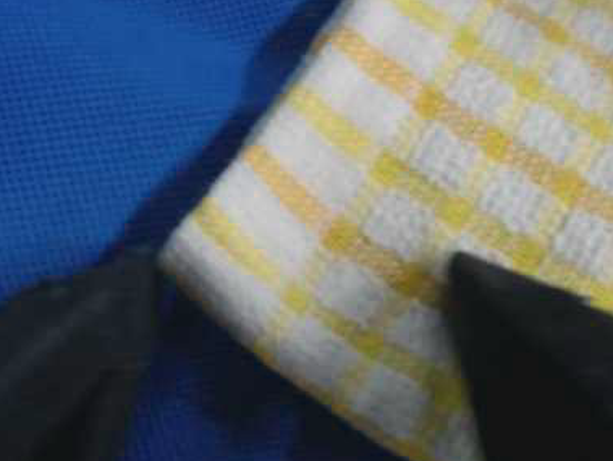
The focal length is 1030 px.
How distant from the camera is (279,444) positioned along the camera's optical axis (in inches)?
6.02

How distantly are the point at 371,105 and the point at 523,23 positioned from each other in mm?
32

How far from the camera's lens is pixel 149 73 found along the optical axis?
0.16m

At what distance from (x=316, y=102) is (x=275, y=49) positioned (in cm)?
1.9

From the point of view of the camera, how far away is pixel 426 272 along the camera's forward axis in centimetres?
15.7

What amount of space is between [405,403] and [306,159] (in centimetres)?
3.9

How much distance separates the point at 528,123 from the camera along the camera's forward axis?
0.541 ft

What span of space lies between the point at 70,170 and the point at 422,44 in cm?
6.0

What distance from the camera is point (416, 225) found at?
0.16m

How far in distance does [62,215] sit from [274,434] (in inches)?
1.76

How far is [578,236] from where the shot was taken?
16.1 centimetres

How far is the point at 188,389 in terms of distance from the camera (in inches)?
5.97

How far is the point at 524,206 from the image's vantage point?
0.528ft

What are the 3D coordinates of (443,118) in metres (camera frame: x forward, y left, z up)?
(0.163, -0.022, 0.018)

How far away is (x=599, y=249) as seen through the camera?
0.527 feet

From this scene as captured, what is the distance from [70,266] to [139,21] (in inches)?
1.71

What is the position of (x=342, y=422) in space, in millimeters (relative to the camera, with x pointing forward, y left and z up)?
(154, -5, -29)

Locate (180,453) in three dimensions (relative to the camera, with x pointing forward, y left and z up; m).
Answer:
(0.148, 0.018, -0.032)
